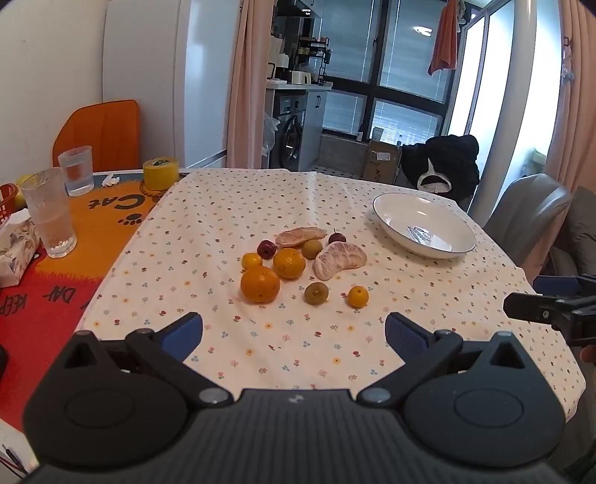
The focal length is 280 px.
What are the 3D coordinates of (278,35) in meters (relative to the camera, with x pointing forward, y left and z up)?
(2.072, 0.163, 2.049)

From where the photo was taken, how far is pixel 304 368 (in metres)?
0.248

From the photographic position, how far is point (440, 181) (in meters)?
1.224

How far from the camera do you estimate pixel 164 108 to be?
0.889m

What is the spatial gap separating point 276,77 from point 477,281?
6.971 feet

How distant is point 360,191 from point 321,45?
8.424 ft

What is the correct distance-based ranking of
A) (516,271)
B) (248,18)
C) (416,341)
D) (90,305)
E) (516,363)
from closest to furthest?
(516,363)
(416,341)
(90,305)
(516,271)
(248,18)

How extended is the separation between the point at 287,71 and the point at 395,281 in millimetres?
2087

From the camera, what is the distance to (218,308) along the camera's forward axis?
0.287m

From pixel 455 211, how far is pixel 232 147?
1058 millimetres

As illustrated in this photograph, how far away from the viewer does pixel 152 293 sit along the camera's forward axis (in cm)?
29.6

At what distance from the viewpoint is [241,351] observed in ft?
0.835

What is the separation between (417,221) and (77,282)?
1.946 ft

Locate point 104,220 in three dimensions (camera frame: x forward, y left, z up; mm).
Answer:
(411, 342, 50)

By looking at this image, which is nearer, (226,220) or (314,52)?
(226,220)

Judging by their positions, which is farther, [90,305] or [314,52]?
[314,52]

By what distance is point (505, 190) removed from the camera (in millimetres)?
1099

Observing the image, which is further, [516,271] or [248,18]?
[248,18]

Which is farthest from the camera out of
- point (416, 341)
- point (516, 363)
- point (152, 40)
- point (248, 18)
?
point (248, 18)

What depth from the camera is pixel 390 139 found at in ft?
8.829

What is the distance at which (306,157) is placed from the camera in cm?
255.2

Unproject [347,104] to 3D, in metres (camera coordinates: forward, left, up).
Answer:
(2.659, -0.557, 1.554)

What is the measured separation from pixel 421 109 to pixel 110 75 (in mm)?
2680
